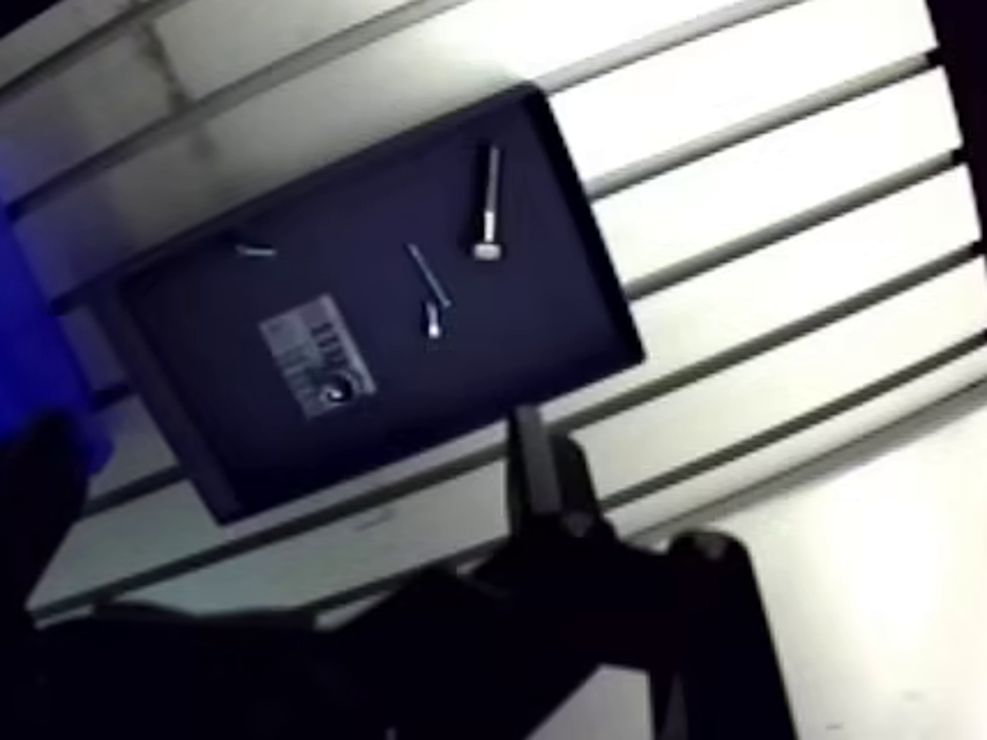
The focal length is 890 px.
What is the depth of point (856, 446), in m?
0.420
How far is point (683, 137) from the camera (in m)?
0.368
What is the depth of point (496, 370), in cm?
39.6
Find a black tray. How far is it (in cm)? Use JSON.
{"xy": [266, 432], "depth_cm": 40.5}
